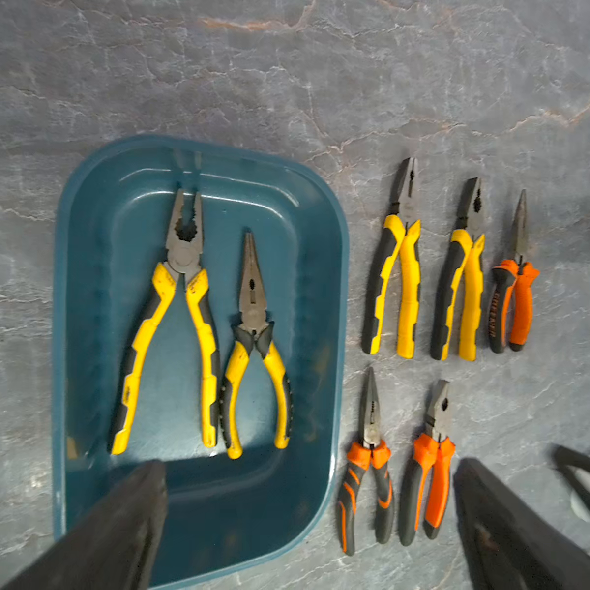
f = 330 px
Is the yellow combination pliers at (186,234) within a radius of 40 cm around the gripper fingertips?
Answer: Yes.
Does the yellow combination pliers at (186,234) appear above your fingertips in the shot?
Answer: Yes.
